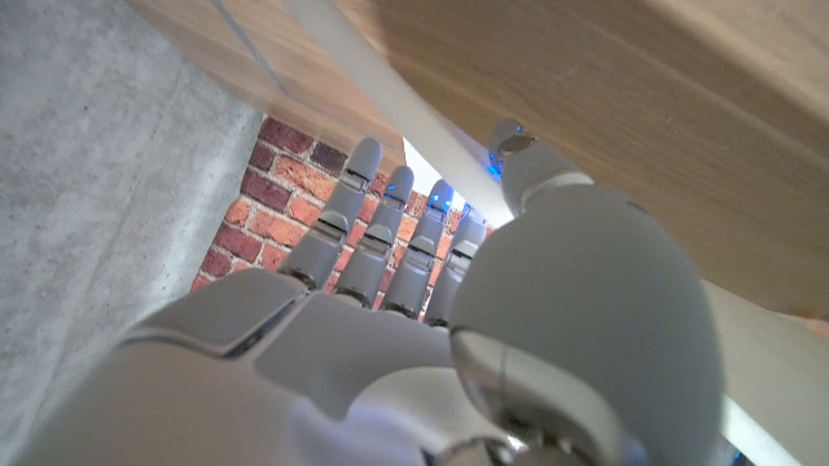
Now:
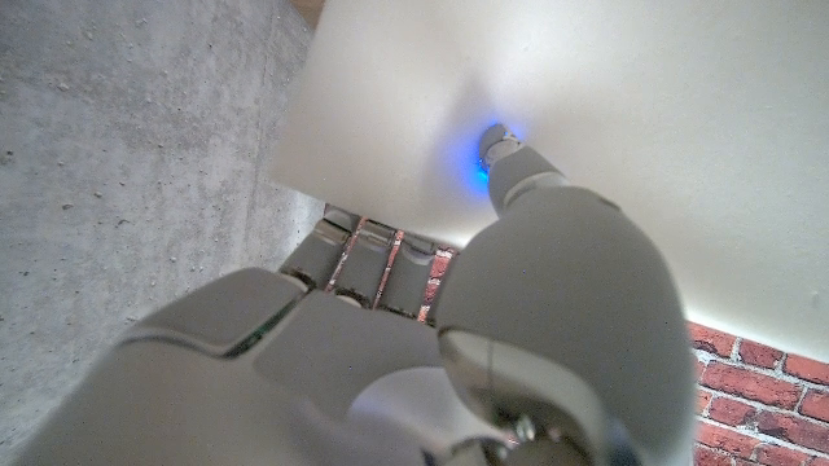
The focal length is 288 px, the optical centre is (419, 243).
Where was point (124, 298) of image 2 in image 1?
out of view
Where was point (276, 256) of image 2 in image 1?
[132, 303]
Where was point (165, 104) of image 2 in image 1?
out of view
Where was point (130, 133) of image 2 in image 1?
out of view
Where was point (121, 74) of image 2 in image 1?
out of view
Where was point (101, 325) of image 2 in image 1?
out of view
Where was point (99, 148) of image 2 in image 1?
out of view
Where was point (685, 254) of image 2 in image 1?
out of view
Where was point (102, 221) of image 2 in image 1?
out of view
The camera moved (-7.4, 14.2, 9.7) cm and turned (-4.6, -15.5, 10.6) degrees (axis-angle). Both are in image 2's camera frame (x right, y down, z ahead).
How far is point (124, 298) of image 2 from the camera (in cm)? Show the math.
Same point in image 1: out of view, so can't triangulate
Depth by eye ≈ 40.8 cm
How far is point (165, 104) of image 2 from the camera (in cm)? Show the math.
Same point in image 1: out of view, so can't triangulate
Depth by eye ≈ 40.5 cm
